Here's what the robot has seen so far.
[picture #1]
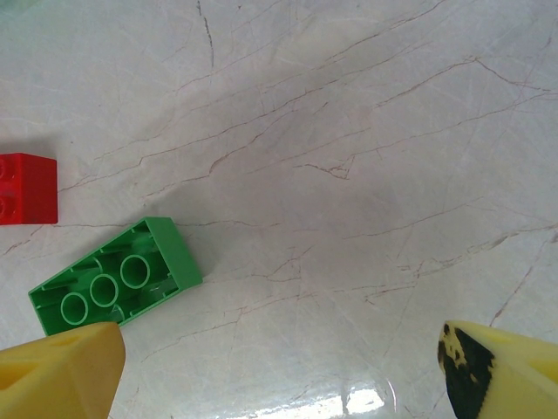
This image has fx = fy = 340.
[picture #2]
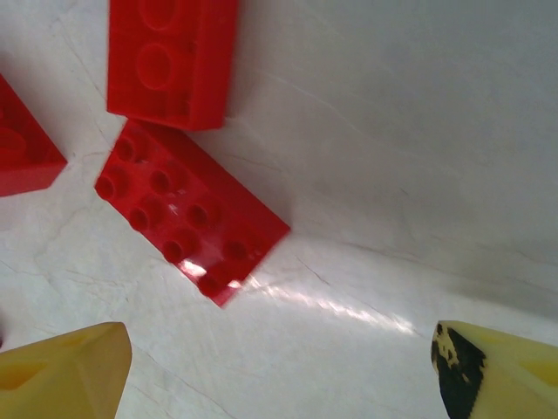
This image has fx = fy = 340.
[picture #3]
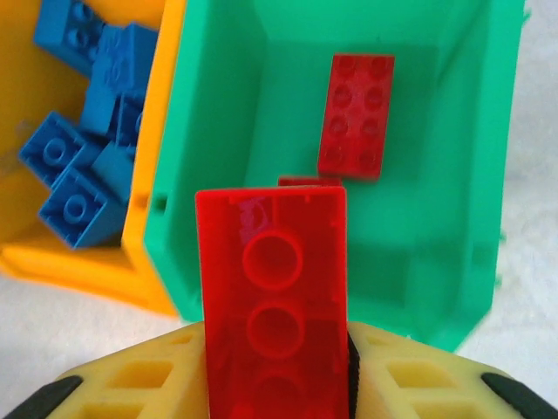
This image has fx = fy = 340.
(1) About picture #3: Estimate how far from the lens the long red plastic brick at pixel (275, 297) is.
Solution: 7.3 centimeters.
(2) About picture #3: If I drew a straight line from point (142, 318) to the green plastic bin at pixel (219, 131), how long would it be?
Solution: 13.3 centimeters.
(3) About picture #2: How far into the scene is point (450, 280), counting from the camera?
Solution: 10.7 centimeters.
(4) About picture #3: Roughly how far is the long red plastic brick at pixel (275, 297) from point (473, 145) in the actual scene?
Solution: 8.5 centimeters.
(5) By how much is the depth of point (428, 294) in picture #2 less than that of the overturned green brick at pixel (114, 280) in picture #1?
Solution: 2.2 centimeters.
